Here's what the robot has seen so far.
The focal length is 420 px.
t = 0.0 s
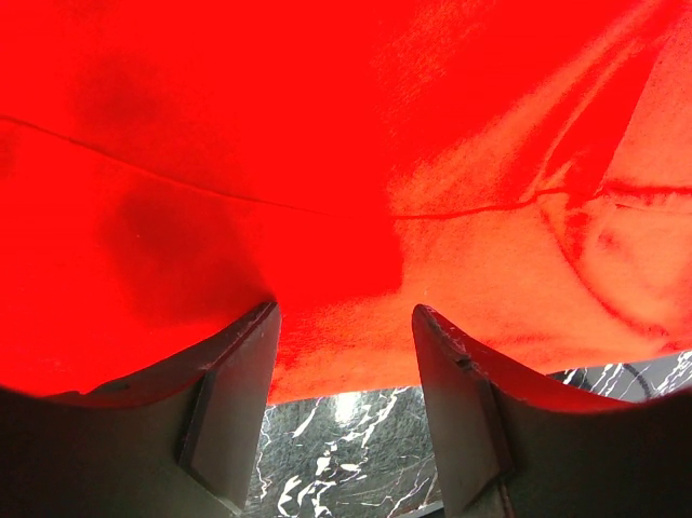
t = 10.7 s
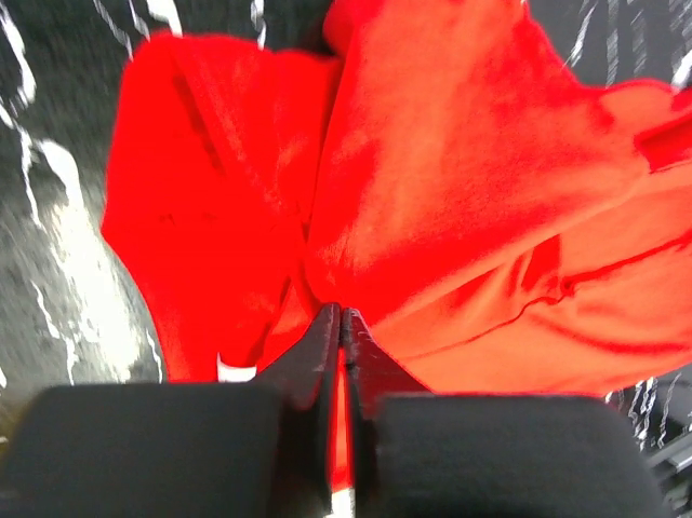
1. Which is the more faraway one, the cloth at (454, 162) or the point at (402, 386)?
Of the cloth at (454, 162) and the point at (402, 386), the more remote from the camera is the cloth at (454, 162).
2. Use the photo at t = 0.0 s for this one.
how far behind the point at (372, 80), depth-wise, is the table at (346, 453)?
The extra depth of the table at (346, 453) over the point at (372, 80) is 10.0 cm.
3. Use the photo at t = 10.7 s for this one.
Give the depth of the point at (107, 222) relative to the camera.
Looking through the camera, the point at (107, 222) is about 17.1 cm away.
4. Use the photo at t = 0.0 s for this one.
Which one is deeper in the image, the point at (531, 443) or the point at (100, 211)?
Comparing the point at (531, 443) and the point at (100, 211), the more distant object is the point at (100, 211).
